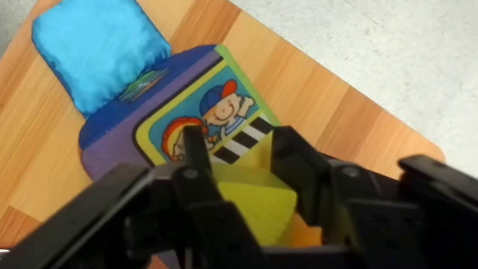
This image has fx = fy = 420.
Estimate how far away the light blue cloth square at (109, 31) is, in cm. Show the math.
Actual size ≈ 6.5 cm
Opposite edges: (54, 72), (141, 8)
Size in the image = √((141 − 54)² + (72 − 8)²) = 108 px
Distance from the camera = focal length × actual size ÷ size in the image = 420 × 6.5 ÷ 108 = 25.3 cm
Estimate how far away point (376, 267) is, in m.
0.085
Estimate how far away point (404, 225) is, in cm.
9.5
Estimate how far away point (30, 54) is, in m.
0.253
